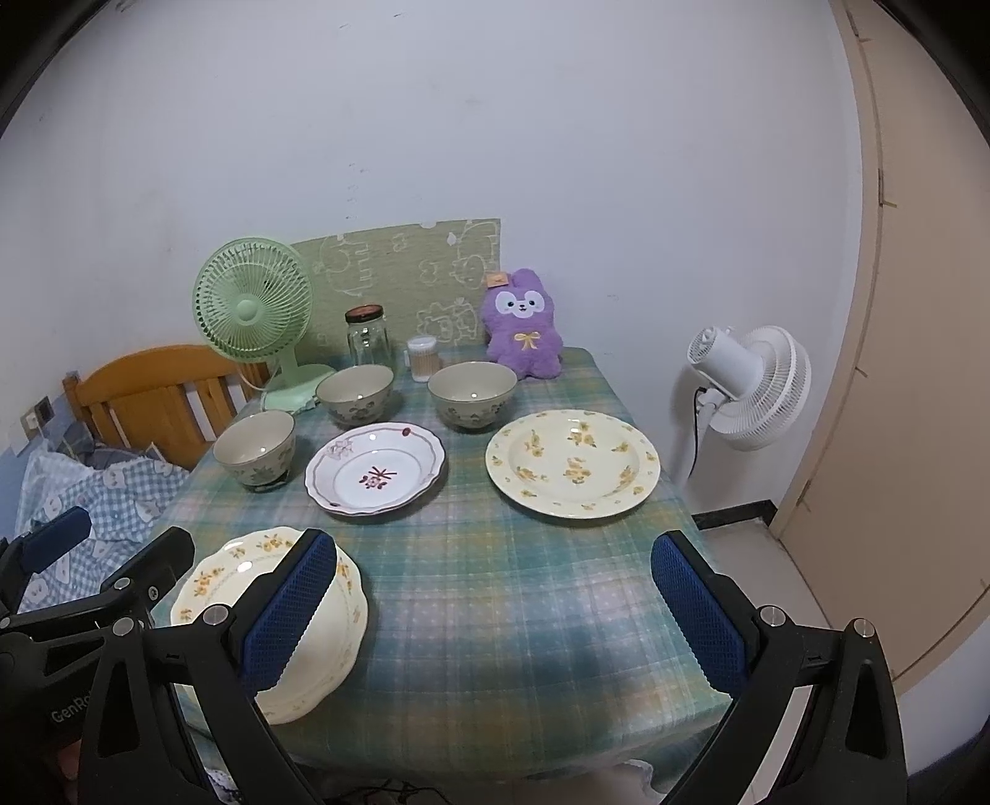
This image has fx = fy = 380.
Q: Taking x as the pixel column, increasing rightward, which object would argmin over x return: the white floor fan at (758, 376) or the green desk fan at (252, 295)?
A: the green desk fan
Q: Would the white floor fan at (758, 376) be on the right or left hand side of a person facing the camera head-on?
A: left
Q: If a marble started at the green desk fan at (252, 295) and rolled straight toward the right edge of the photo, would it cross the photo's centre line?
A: yes
